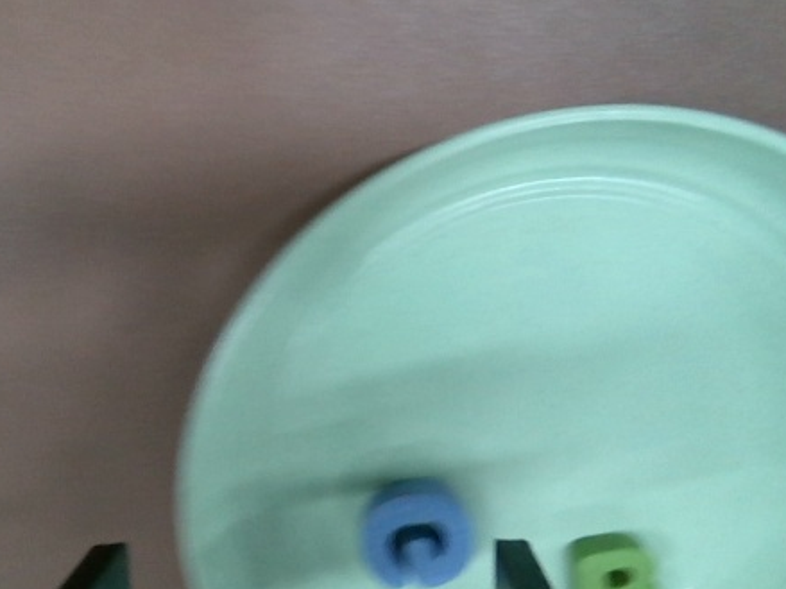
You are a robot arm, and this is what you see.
Compared with the jaws, is the green plate @ (675, 287) on the left or the right?
Right.

Tool frame: the green plate @ (675, 287)'s up/down offset from the tool axis?
Up 6.3 centimeters.

